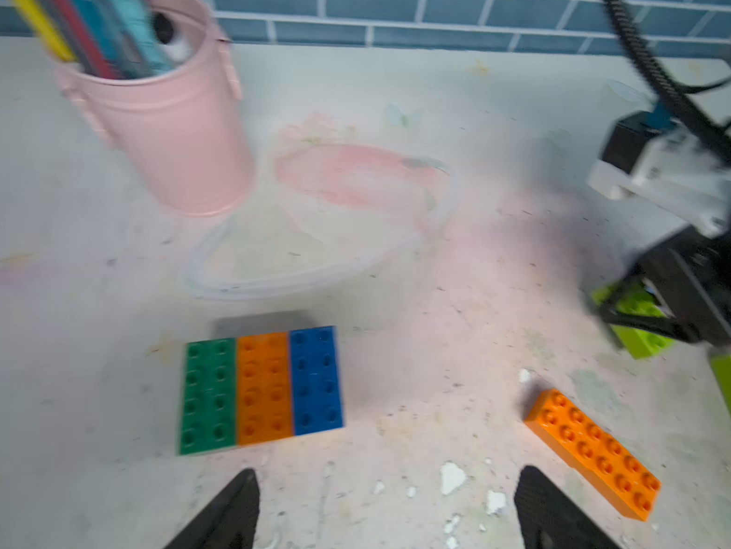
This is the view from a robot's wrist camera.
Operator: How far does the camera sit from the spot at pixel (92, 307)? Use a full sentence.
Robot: The depth of the spot at pixel (92, 307) is 25.4 centimetres.
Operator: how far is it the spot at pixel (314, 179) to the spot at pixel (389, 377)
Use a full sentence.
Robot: The actual distance between the spot at pixel (314, 179) and the spot at pixel (389, 377) is close to 19.2 centimetres.
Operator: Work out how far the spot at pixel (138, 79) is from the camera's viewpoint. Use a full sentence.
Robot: In this image, the depth of the spot at pixel (138, 79) is roughly 20.7 centimetres.
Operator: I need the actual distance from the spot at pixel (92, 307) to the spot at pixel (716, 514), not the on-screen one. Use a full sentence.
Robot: The 3D distance between the spot at pixel (92, 307) and the spot at pixel (716, 514) comes to 50.9 centimetres.
